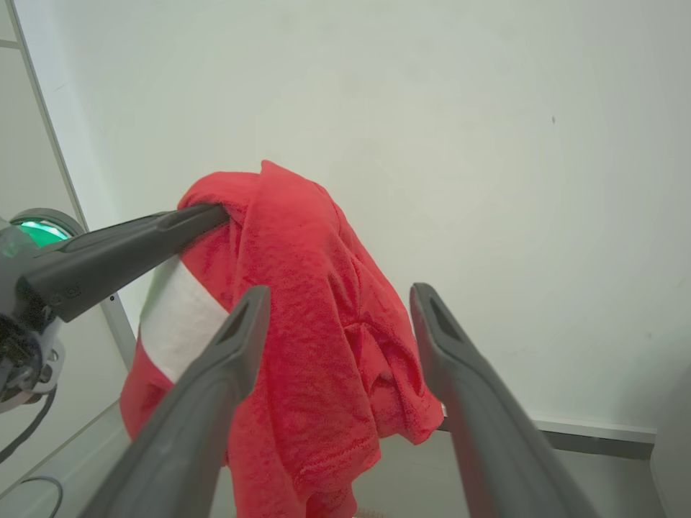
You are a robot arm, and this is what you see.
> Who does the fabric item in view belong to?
Can't tell from the photo.
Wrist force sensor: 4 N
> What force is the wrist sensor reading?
The wrist force sensor reads 4 N.
> If you measured from the camera, would the point at (x=453, y=241) or the red cloth at (x=294, y=288) be closer?
red cloth at (x=294, y=288)
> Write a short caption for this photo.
A black robot gripper holds up a piece of red and white fabric in front of a pale wall.
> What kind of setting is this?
Indoors, in a plain room with pale walls.
